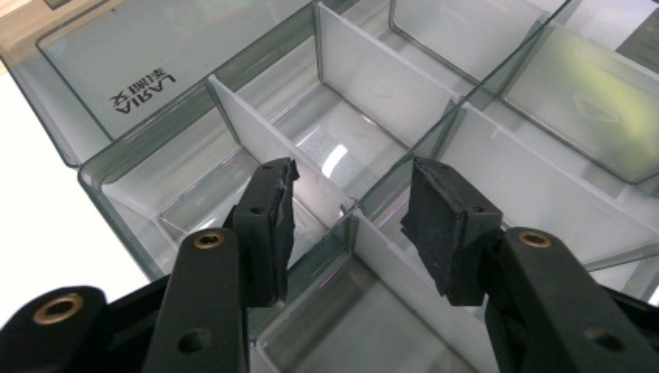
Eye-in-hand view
Give me the depth of the spot at pixel (286, 310). Use metres.
~0.120 metres
Estimate how far the white dividers @ (373, 66) lies from the spot at pixel (403, 75) in the physical scene. Use metres.
~0.014 metres
From the camera, how far is the white dividers @ (373, 66) (metres)?
~0.123 metres
What depth would a depth sensor at the camera report for the spot at pixel (381, 52) (metres)?
~0.114 metres
What distance separates the spot at pixel (403, 75) from the camera (metres)?
~0.114 metres
Find the distance between the spot at pixel (313, 353) and the spot at pixel (286, 310). Use metres.
~0.017 metres
Measured from the camera, is the spot at pixel (582, 229) farther than the spot at pixel (44, 50)? True or false?
false
How far away does the spot at pixel (313, 353) sit from the point where this was shot (metres)?
~0.114 metres
